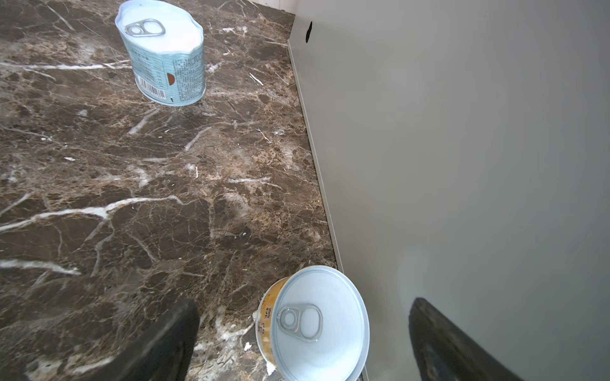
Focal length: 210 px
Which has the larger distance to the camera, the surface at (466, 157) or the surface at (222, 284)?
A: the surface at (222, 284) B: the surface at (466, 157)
A
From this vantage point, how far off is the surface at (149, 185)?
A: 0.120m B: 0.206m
B
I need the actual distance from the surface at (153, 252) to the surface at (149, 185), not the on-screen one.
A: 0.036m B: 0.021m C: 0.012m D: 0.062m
D
